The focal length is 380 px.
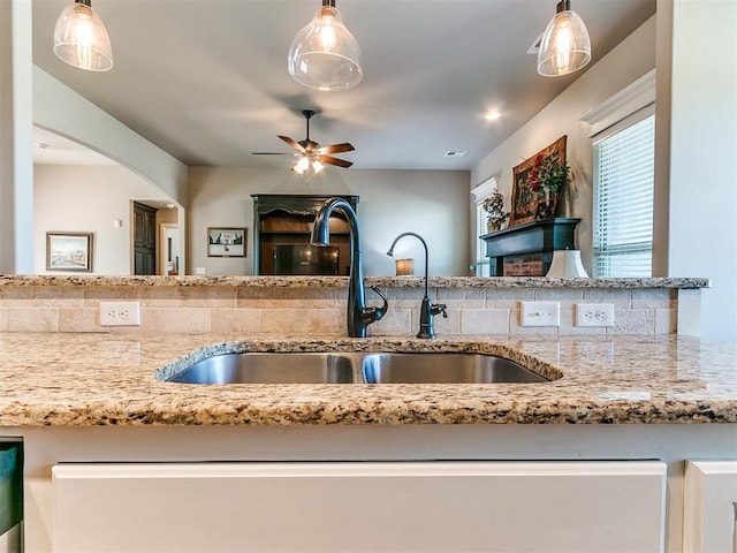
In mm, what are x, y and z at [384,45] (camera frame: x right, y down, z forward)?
(103, -1529, 2543)

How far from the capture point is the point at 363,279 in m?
1.15

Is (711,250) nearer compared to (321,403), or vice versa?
(321,403)

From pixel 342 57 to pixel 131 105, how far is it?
308 cm

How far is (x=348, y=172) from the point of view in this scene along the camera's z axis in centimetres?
545

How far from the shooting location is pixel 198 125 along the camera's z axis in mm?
3900

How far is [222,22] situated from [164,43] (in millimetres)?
514

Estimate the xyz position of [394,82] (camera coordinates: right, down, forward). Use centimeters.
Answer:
(20, -153, 303)

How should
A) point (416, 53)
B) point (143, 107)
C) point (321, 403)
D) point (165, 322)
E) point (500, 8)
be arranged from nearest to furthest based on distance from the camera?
point (321, 403) → point (165, 322) → point (500, 8) → point (416, 53) → point (143, 107)

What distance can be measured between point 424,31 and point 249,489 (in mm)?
2653

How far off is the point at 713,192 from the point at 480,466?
4.40 ft

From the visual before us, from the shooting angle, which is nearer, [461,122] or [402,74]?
[402,74]

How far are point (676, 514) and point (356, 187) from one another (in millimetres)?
5188

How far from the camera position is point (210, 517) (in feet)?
1.70

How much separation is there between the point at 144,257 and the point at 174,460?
5886 mm

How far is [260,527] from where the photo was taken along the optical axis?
520 millimetres

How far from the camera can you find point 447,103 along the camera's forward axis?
339cm

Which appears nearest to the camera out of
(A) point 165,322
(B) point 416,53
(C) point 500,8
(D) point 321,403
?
(D) point 321,403

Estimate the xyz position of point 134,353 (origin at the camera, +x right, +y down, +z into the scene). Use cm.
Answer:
(-53, 17, 86)

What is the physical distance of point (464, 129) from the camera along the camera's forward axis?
13.1ft

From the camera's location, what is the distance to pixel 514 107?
3.45m

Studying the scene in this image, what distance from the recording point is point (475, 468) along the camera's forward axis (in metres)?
0.54

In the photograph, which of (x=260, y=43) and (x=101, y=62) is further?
(x=260, y=43)
